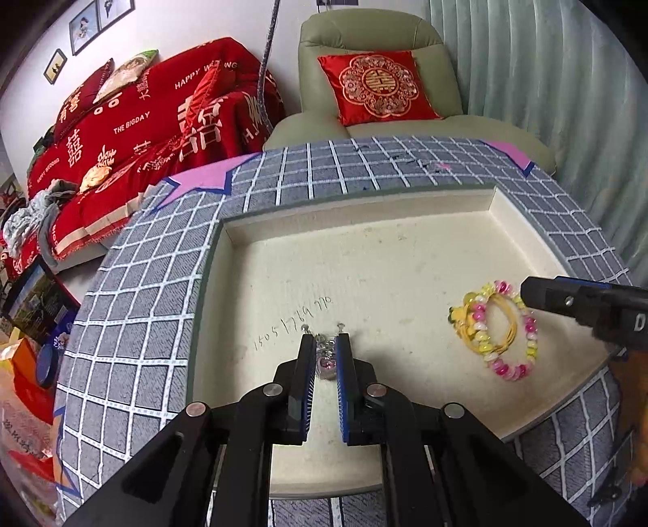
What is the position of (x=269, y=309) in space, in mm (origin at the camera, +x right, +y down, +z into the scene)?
(-43, 24, 183)

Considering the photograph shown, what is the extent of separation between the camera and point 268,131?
0.724 metres

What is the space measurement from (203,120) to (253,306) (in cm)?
76.1

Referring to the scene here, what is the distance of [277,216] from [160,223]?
0.672 ft

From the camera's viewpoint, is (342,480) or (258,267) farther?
(258,267)

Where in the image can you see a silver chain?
(326, 363)

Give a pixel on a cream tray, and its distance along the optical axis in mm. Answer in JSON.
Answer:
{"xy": [405, 211], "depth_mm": 229}

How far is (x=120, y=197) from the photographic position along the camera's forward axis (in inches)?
29.44

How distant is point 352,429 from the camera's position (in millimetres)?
62

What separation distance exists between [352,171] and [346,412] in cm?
30.5

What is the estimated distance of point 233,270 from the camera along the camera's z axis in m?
0.208

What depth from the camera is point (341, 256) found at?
0.689 ft

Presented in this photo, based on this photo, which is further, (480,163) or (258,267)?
(480,163)

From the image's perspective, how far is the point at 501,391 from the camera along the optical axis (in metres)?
0.122

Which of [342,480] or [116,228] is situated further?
[116,228]

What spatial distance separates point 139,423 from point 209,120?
0.820 meters

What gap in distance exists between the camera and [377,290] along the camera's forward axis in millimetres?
185

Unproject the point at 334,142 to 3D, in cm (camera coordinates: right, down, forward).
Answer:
(1.4, -23.7, 39.3)

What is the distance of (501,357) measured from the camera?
5.34 inches
